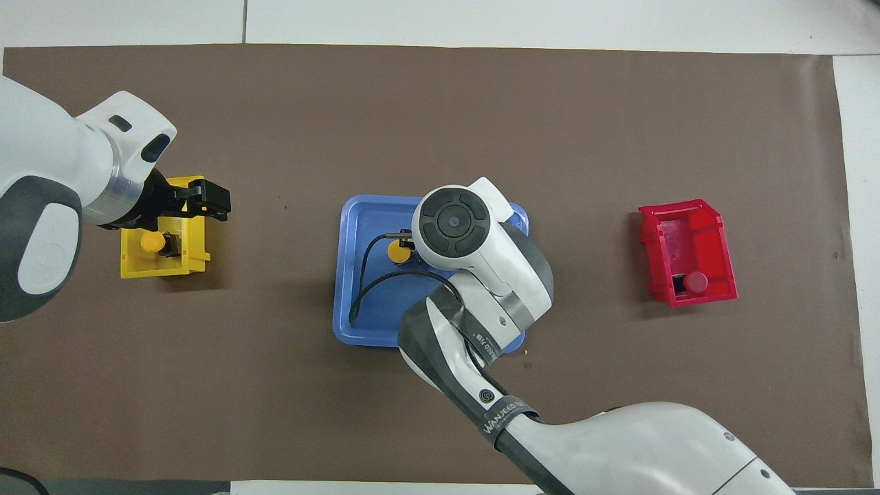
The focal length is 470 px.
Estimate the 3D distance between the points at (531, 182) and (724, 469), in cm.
61.2
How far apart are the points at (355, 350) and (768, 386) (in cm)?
73.6
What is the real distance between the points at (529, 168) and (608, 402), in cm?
44.1
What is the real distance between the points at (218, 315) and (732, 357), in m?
0.918
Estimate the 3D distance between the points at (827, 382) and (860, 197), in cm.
34.5
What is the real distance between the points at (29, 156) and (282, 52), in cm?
63.2
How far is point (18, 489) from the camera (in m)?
1.556
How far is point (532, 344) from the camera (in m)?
0.838
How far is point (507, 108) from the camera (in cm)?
88.7
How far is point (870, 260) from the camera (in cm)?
84.8
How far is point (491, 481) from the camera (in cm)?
81.2
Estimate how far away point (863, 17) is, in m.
0.909
